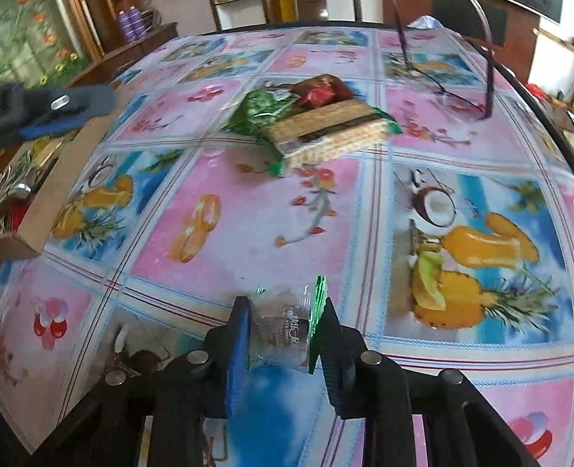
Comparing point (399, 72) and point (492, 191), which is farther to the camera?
point (399, 72)

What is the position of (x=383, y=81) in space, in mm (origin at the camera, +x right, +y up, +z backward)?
(112, 175, -270)

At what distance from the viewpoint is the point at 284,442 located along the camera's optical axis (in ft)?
0.308

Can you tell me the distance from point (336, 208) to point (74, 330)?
19.0 cm

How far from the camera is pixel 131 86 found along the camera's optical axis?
1.311 ft

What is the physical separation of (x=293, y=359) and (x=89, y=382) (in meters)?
0.124

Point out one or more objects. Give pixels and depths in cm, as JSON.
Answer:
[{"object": "counter", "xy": [485, 376], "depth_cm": 9.4}]

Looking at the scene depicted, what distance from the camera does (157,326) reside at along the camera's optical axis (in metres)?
0.133

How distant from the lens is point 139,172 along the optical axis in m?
0.218

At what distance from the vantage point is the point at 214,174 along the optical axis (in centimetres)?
19.8

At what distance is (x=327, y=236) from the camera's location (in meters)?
0.155

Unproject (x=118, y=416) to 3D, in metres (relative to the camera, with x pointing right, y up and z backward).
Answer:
(-0.043, -0.048, -0.049)

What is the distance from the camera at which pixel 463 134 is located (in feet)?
0.642

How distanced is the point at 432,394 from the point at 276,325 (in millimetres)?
64

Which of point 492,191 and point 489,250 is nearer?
point 489,250

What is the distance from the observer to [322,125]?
18.8cm

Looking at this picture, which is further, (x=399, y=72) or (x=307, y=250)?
(x=399, y=72)

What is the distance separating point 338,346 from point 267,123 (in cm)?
16.6
